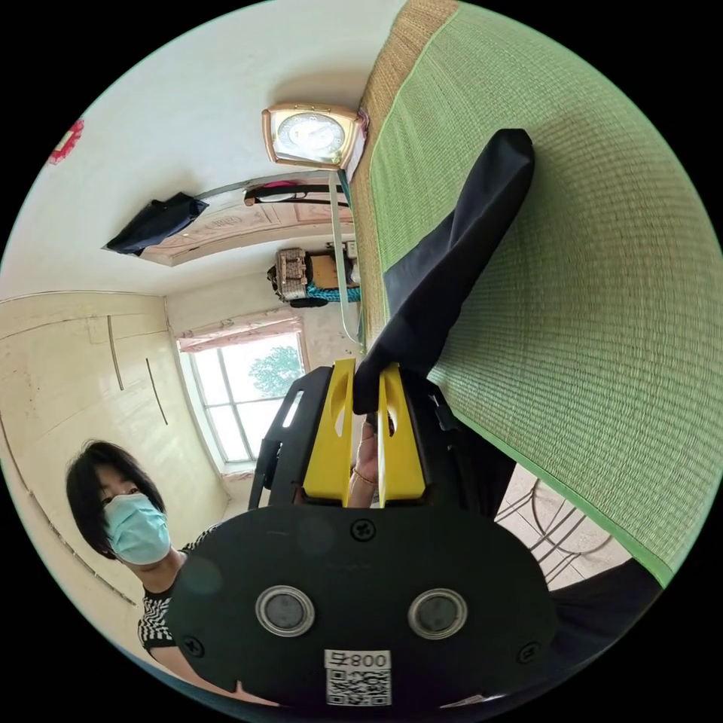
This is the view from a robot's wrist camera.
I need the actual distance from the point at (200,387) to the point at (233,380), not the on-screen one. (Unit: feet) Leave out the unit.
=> 2.4
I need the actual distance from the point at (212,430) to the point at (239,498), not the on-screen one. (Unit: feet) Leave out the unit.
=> 5.2
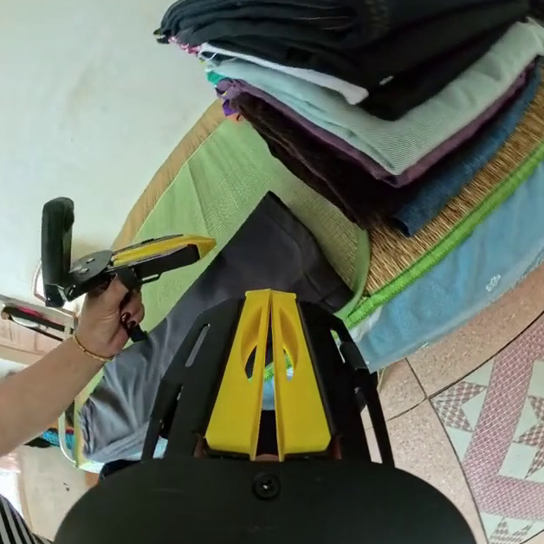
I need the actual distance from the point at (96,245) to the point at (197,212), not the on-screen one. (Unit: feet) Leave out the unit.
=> 3.2
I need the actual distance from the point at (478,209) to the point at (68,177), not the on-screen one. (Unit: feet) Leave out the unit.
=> 4.4
